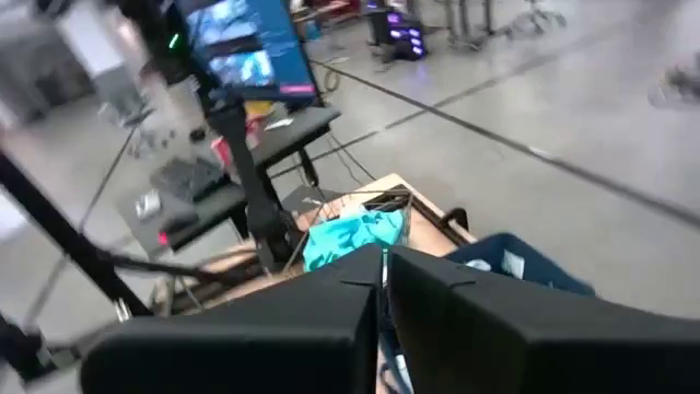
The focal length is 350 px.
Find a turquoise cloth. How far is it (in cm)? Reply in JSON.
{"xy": [343, 234], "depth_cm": 73.7}
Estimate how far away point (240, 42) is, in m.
1.172
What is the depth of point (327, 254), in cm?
70.2
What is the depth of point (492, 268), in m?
0.646
